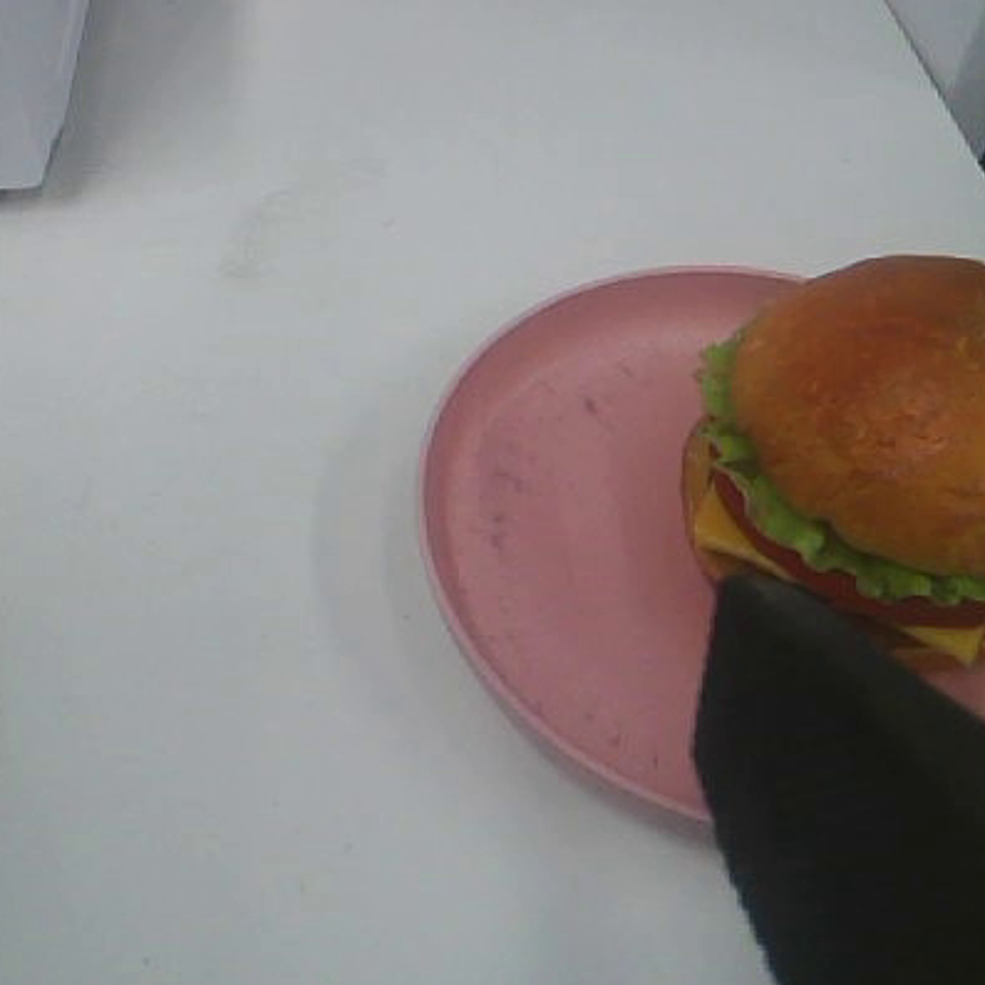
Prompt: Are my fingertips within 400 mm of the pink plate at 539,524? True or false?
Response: True

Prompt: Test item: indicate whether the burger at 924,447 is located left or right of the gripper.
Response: right

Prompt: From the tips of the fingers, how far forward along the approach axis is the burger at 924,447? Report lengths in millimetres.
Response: 174

